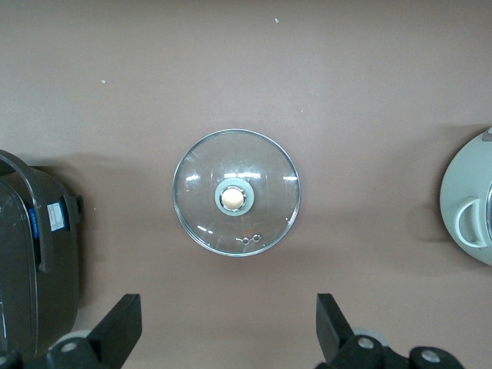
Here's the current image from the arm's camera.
If the end effector travels 84 cm straight along where it's pointed, does it stop short of the lid at (236,190)?
Nope.
wrist camera: gripper needs up or down to point at the lid at (236,190)?
Up.
